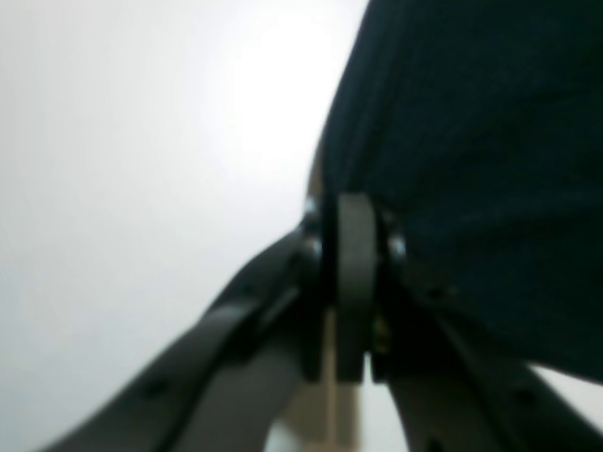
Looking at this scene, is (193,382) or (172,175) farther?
(172,175)

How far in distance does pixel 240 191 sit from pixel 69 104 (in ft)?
0.157

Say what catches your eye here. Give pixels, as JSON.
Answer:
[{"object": "black cloth", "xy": [582, 158]}]

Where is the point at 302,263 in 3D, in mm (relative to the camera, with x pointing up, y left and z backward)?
(-8, 0, -95)

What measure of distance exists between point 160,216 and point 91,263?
20 millimetres

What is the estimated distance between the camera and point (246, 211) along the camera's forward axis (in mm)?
123

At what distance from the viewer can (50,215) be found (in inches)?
4.56

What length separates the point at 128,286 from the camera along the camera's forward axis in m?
0.116

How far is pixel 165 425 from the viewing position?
5.5 cm

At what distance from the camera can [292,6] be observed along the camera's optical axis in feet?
0.432

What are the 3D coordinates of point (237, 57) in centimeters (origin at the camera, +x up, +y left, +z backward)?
(4.7, 1.7, -12.8)

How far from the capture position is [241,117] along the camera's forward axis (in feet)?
0.412

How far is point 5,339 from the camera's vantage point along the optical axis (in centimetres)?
11.1

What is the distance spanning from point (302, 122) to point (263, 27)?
2.9cm

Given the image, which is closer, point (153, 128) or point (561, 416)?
point (561, 416)

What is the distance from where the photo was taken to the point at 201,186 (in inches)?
4.79

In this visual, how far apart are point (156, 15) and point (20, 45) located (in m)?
0.034
